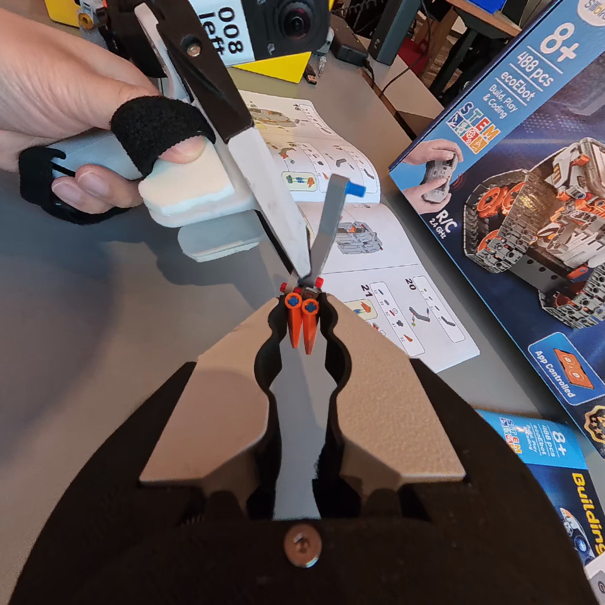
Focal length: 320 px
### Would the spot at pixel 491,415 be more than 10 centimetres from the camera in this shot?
yep

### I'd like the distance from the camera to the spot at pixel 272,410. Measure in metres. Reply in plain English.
The spot at pixel 272,410 lies at roughly 0.078 metres from the camera.

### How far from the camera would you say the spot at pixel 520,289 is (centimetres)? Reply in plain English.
From the viewpoint of this photo, the spot at pixel 520,289 is 26.1 centimetres away.

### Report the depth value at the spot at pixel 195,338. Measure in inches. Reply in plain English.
In camera coordinates, the spot at pixel 195,338 has a depth of 7.6 inches.

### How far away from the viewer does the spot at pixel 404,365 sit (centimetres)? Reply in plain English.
The z-distance from the camera to the spot at pixel 404,365 is 9.1 centimetres.

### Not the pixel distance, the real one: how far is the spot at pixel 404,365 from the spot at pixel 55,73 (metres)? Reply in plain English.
distance from the spot at pixel 404,365 to the spot at pixel 55,73 is roughly 0.170 metres

